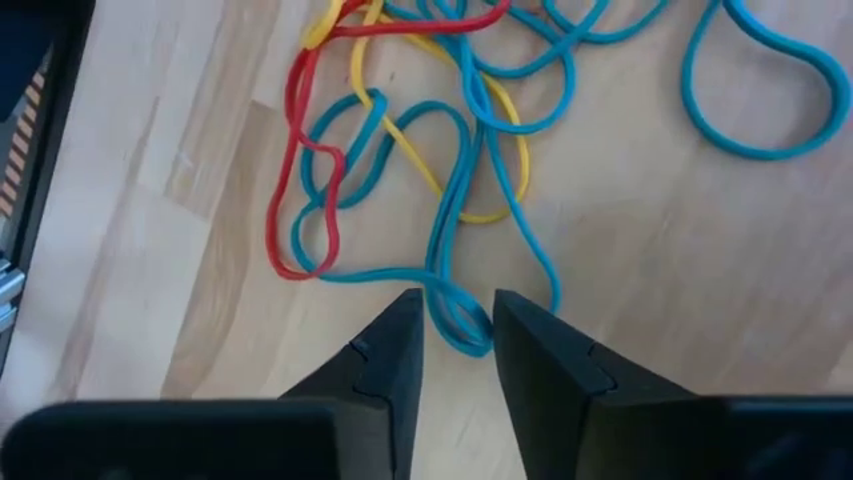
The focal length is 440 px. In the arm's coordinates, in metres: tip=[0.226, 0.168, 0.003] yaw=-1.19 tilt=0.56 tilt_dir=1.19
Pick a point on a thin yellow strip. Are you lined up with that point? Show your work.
Thin yellow strip: at (489, 219)
Going straight down, the gripper lands at: (479, 306)
Gap right in the image: about 0.002 m
Gap up in the image: about 0.024 m
Image right, in the arm's axes = (cos(yaw), sin(yaw)) = (cos(-1.19), sin(-1.19)) = (0.372, -0.928)
Image up, in the arm's axes = (-sin(yaw), cos(yaw)) = (0.928, 0.372)
Move = gap right * image right + gap up * image up = 0.002 * (0.372, -0.928) + 0.024 * (0.928, 0.372) = (0.023, 0.007) m
New position = tip + move = (0.226, 0.168) + (0.023, 0.007) = (0.249, 0.175) m
Length of the move = sqrt(0.023^2 + 0.007^2) = 0.024 m
Lined up (within 0.02 m)? 0.024 >= 0.02, so no
